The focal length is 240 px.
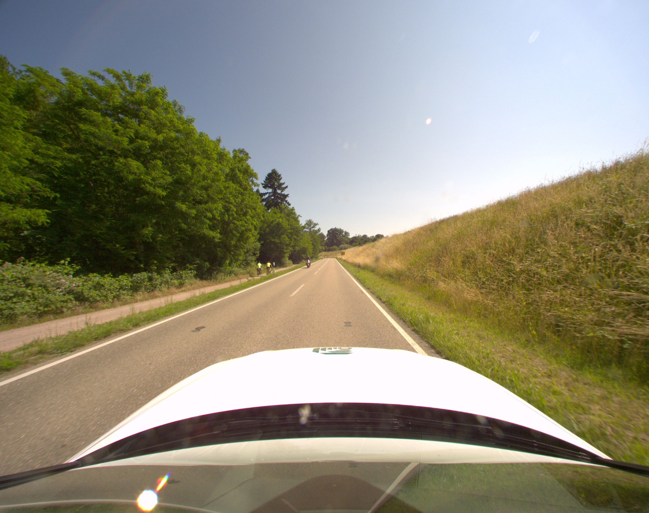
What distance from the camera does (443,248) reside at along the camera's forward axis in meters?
13.0

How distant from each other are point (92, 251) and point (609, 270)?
19467 mm

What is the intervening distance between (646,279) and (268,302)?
27.0 feet

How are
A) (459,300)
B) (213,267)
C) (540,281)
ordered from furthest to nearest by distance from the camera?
(213,267) → (459,300) → (540,281)

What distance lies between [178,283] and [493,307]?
16.9 metres

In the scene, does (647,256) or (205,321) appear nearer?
(647,256)

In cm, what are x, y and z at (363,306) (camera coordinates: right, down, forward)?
(102, 152, 730)

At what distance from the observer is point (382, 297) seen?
8342mm

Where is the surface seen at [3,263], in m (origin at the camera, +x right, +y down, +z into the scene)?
(-12.84, 0.31, 9.56)

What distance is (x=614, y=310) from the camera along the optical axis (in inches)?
146

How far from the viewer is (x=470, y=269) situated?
8480 millimetres

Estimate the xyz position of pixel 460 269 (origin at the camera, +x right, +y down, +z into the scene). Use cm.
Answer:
(478, 50, 884)

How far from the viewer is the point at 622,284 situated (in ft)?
12.4

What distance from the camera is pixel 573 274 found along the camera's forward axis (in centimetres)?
467

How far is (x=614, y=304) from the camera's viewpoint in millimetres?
3821

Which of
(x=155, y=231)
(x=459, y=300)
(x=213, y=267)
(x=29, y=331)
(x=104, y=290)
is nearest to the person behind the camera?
(x=459, y=300)

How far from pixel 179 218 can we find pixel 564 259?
16.7m

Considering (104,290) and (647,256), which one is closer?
(647,256)

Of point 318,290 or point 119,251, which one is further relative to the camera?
point 119,251

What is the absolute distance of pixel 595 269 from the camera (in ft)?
15.7

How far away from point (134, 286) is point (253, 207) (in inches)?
453

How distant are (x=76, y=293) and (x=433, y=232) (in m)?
20.9

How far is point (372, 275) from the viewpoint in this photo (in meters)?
17.9
